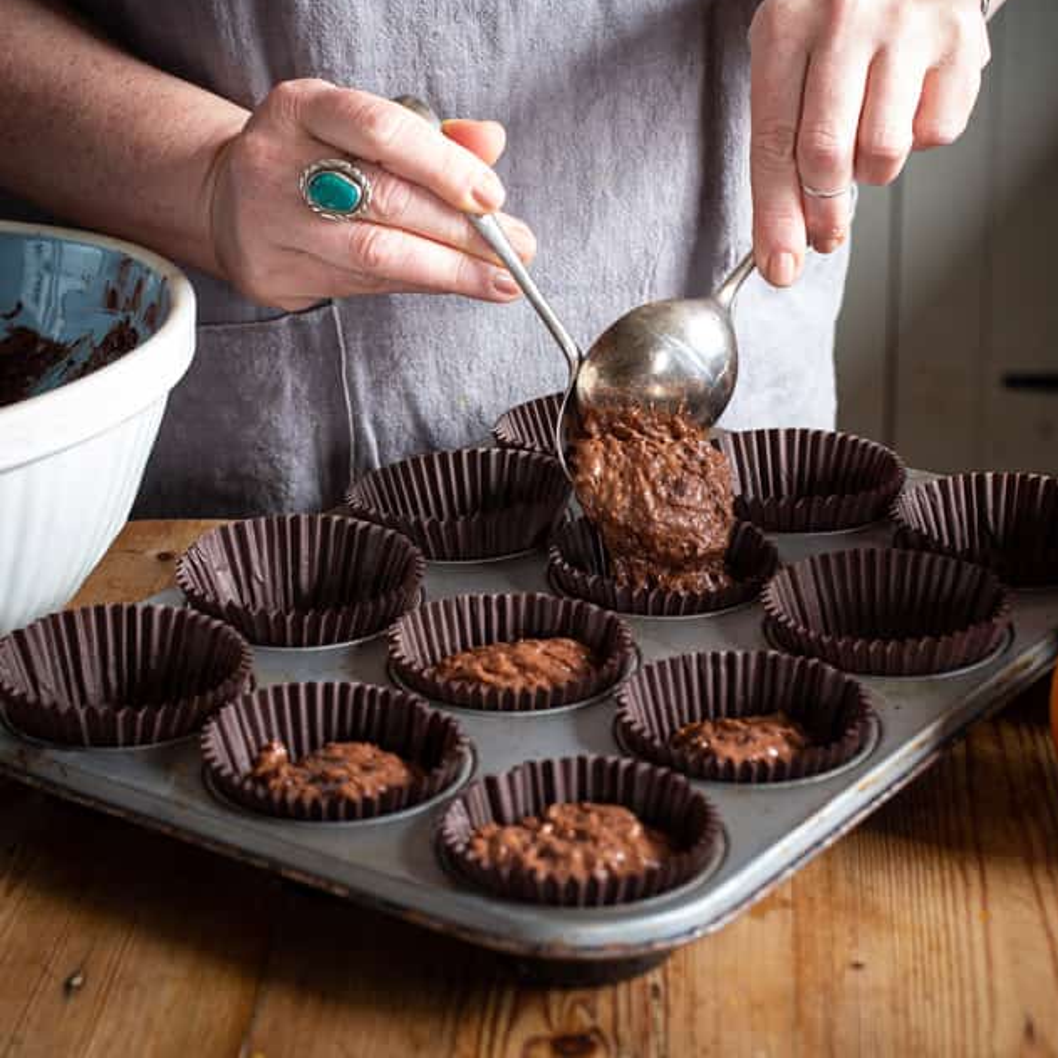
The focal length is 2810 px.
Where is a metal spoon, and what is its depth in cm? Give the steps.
Position in the image: (529, 292)
Edges: (408, 94), (572, 477)
Size in pixels = sqrt((572 - 408)^2 + (477 - 94)^2) = 417 px
Actual size ≈ 13.4 cm
Distance from the camera = focal length * actual size / size in pixels = 2810 * 13.4 / 417 = 90.3 cm
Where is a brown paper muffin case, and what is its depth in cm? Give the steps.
Position in the image: (597, 787)
Edges: (436, 830), (718, 824)
Size in pixels = sqrt((718 - 436)^2 + (830 - 824)^2) = 282 px
Actual size ≈ 7.6 cm
Distance from the camera = focal length * actual size / size in pixels = 2810 * 7.6 / 282 = 75.7 cm
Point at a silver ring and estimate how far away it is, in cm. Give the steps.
Position in the image: (336, 188)
Edges: (300, 176), (368, 200)
Size in pixels = sqrt((368 - 300)^2 + (200 - 176)^2) = 72 px
Actual size ≈ 2.2 cm
Distance from the camera = focal length * actual size / size in pixels = 2810 * 2.2 / 72 = 85.9 cm
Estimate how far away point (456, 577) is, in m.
0.911
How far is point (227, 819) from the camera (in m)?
0.759
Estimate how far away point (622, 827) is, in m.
0.747
